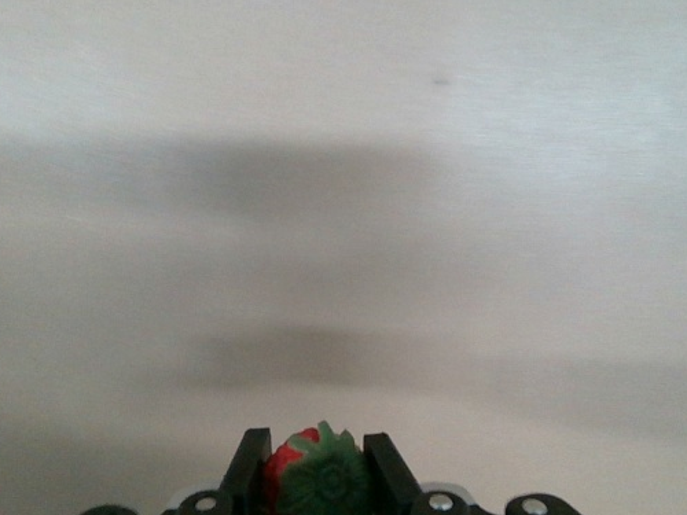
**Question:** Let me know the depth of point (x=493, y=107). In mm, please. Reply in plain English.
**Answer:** Point (x=493, y=107) sits about 223 mm away.

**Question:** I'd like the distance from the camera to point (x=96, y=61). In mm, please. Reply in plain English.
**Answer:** Estimated at 247 mm.

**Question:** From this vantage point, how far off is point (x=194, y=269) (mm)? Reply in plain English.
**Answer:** Maybe 260 mm.

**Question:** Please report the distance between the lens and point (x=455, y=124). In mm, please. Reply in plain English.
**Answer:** 227 mm from the camera.

